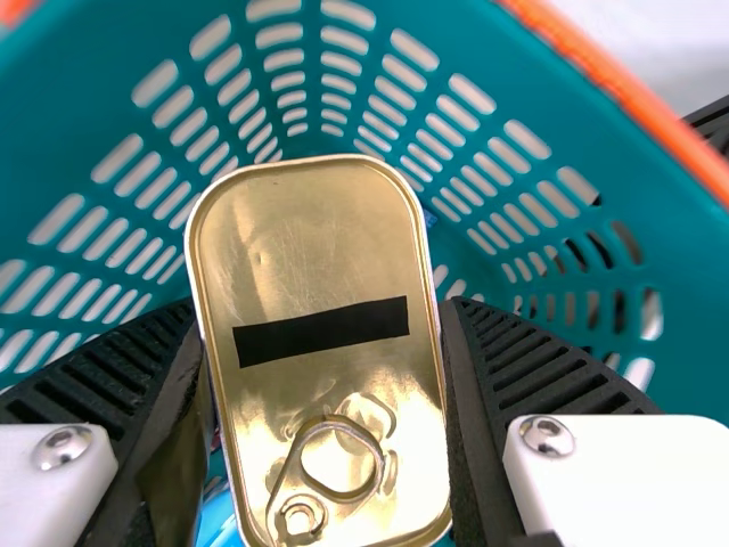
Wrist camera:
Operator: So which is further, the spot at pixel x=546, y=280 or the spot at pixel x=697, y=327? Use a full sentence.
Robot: Ranking the spot at pixel x=546, y=280 and the spot at pixel x=697, y=327 by depth, the farther comes out as the spot at pixel x=546, y=280.
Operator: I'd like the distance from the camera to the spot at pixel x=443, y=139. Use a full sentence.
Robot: The spot at pixel x=443, y=139 sits 25.2 centimeters from the camera.
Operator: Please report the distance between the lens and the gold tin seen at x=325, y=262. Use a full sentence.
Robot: The camera depth at the gold tin seen at x=325, y=262 is 11.0 centimeters.
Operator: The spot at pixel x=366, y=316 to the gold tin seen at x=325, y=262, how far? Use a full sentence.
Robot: The vector from the spot at pixel x=366, y=316 to the gold tin seen at x=325, y=262 has a length of 1.7 centimeters.
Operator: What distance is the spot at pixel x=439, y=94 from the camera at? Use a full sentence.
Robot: Along the camera's viewing axis, the spot at pixel x=439, y=94 is 22.4 centimeters out.
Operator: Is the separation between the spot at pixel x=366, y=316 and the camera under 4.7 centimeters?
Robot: No.
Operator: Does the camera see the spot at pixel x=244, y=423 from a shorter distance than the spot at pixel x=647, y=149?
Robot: Yes.
